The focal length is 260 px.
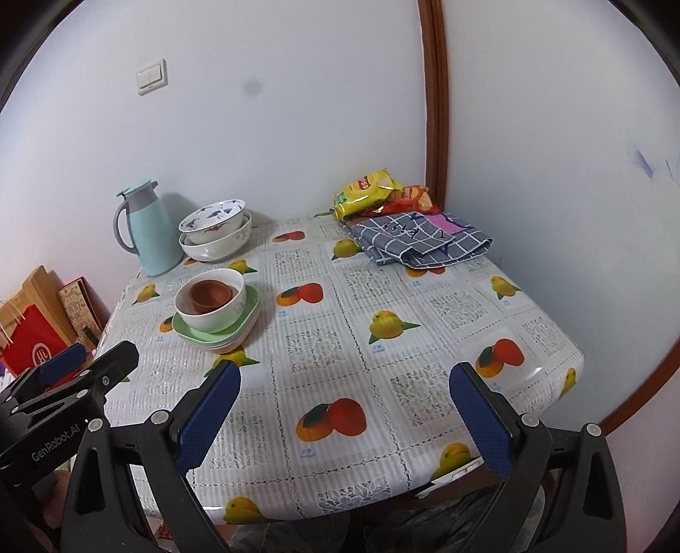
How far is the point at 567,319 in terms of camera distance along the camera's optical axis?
1.399 ft

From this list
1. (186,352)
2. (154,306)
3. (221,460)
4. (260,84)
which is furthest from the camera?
(260,84)

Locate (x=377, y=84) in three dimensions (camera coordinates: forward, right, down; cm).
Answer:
(58.3, 9.2, -59.3)

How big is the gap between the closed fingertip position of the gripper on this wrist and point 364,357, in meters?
0.23

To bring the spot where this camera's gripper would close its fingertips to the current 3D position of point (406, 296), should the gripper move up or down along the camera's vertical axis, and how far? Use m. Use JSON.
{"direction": "up", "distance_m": 0.026}

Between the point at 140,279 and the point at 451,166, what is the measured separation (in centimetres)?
97.8

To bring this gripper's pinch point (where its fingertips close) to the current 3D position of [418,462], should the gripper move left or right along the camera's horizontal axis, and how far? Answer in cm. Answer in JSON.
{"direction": "right", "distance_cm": 8.0}

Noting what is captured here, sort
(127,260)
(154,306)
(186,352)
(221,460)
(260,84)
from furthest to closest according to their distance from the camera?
(127,260) > (260,84) > (154,306) > (186,352) > (221,460)

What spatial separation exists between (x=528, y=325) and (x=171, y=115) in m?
0.93

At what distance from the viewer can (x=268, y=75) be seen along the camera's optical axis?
0.49 meters

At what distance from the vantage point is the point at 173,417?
66 millimetres

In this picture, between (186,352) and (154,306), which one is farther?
(154,306)

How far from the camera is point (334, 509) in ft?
0.69

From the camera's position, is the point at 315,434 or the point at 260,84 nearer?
the point at 315,434

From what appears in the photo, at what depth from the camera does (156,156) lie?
508 millimetres

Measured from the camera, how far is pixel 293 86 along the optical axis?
0.53 m

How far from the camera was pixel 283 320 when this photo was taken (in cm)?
41.7

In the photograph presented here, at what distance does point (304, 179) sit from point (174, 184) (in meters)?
0.38

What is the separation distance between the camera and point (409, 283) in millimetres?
474

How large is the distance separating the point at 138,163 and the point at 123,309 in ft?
1.32

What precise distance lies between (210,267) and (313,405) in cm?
42.9

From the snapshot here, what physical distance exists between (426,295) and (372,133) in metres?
0.53

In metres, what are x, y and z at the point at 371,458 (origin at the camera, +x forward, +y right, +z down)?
(0.244, 0.028, 0.184)

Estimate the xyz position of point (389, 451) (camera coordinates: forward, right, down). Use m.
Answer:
(0.248, 0.049, 0.178)

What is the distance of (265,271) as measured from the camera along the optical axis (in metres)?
0.53

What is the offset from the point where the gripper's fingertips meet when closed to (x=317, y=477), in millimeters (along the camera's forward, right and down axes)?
(99, -31, 163)
